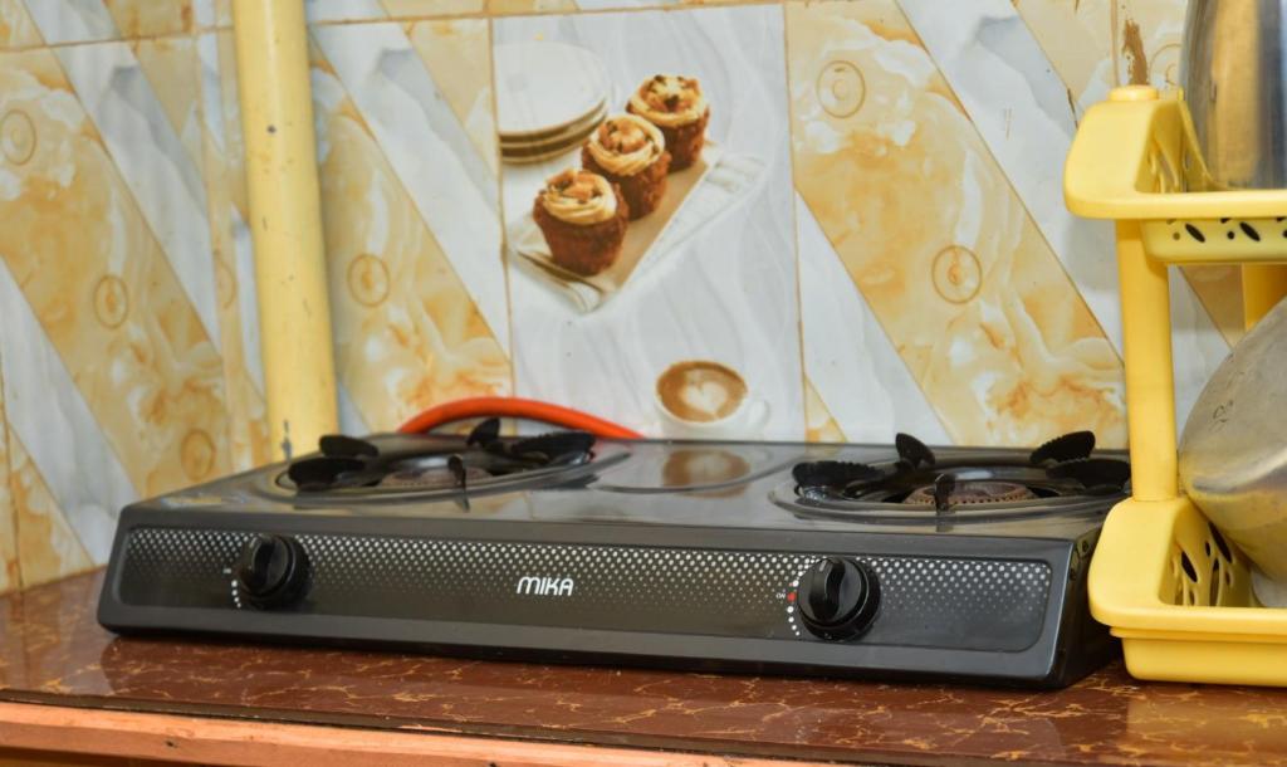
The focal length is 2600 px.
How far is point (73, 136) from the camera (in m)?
2.236
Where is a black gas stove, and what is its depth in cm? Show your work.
Location: (640, 552)
Opposite edges: (115, 545), (1087, 560)
Size in the image = √((1087 − 115)² + (560 − 545)²) = 972 px
Actual size ≈ 68.6 cm
Distance from the camera = focal length × actual size ÷ size in the image = 2600 × 68.6 ÷ 972 = 183.5 cm
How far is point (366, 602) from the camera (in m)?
1.864
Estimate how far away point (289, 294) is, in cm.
227.4
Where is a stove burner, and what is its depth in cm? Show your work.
Location: (962, 483)
Opposite edges: (779, 496), (1129, 473)
Size in the image = √((1129 − 779)² + (496 − 473)²) = 351 px
Actual size ≈ 25.5 cm
Distance from the camera = focal length × actual size ÷ size in the image = 2600 × 25.5 ÷ 351 = 188.9 cm
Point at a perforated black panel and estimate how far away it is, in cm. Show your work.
Location: (602, 586)
Opposite edges: (126, 566), (1040, 605)
Size in the image = √((1040 − 126)² + (605 − 566)²) = 915 px
Actual size ≈ 63.1 cm
Distance from the camera = focal length × actual size ÷ size in the image = 2600 × 63.1 ÷ 915 = 179.3 cm
